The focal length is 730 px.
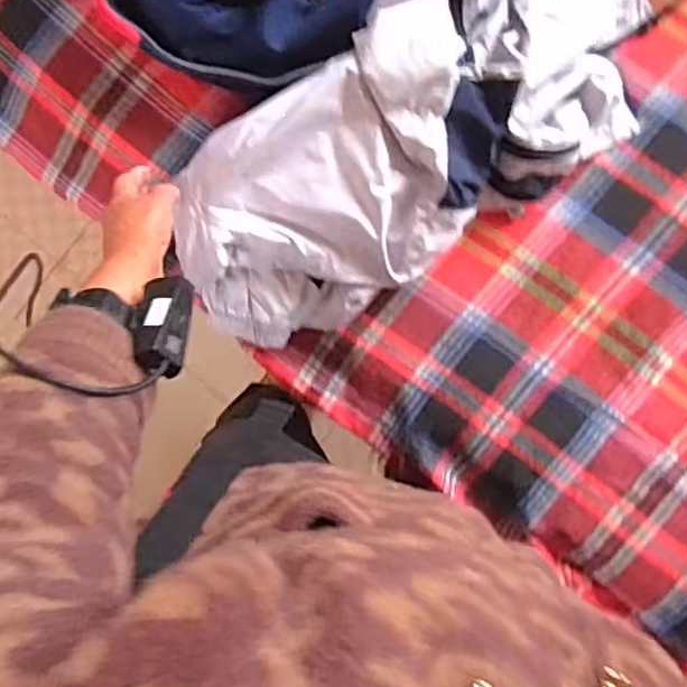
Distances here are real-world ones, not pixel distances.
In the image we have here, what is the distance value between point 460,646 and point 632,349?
547 millimetres

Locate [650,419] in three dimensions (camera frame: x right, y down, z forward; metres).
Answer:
(0.297, 0.071, 0.747)

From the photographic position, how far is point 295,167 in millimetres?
627

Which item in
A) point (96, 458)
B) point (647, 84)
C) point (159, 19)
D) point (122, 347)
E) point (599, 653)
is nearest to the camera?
point (599, 653)

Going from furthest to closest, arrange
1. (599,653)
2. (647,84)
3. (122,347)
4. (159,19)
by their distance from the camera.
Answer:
(647,84) > (159,19) > (122,347) > (599,653)

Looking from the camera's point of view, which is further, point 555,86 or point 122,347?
point 555,86

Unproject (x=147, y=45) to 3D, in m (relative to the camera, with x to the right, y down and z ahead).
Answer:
(-0.178, -0.271, 0.624)

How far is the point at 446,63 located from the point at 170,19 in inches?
9.96

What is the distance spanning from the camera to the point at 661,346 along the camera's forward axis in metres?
0.741

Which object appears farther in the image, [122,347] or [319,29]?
[319,29]

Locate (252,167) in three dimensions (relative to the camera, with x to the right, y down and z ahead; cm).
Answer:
(-8.0, -15.5, 62.0)

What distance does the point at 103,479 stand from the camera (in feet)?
1.250

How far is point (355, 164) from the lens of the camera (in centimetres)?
62.2

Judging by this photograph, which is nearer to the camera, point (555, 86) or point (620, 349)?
point (555, 86)

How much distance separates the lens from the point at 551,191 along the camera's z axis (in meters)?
0.706

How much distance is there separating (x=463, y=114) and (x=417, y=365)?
0.246m

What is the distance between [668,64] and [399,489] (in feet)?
1.652

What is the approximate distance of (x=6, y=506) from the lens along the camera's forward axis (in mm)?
297

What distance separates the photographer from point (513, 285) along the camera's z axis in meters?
0.728

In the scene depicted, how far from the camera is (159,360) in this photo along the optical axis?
1.500 ft

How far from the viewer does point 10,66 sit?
677 mm

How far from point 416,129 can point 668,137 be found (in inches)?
10.73

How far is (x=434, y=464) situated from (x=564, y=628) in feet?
1.442
